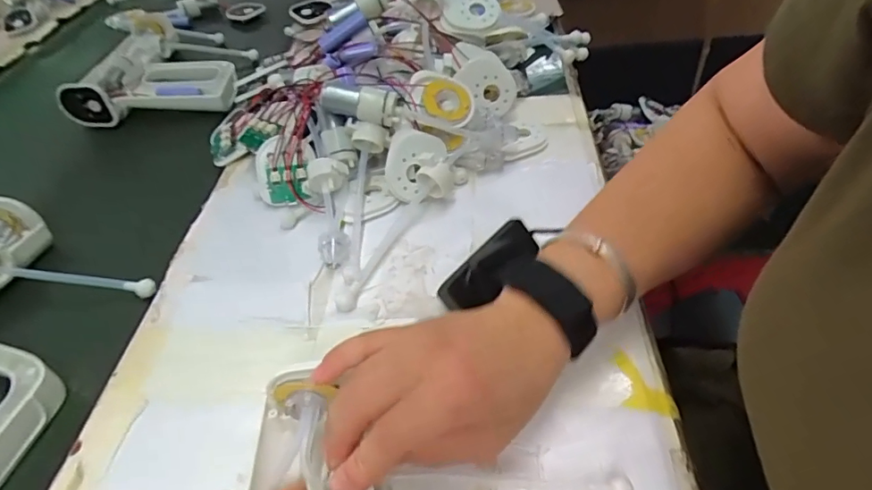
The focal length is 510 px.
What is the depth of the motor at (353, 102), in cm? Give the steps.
Edge pixels: (319, 95), (395, 110)
Physical size ≈ 6.3 cm
Size in the image = √((395 - 319)² + (110 - 95)²) = 77 px
Distance from the camera = focal length · physical size / size in the image = 510 · 6.3 / 77 = 41.7 cm
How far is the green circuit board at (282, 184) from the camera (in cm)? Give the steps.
Edge pixels: (296, 157), (296, 203)
Physical size ≈ 3.7 cm
Size in the image = 203 - 157 = 46 px
Distance from the camera = focal length · physical size / size in the image = 510 · 3.7 / 46 = 41.0 cm
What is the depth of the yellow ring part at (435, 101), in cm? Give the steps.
Edge pixels: (421, 100), (471, 100)
Physical size ≈ 4.2 cm
Size in the image = 471 - 421 = 50 px
Distance from the camera = focal length · physical size / size in the image = 510 · 4.2 / 50 = 42.8 cm
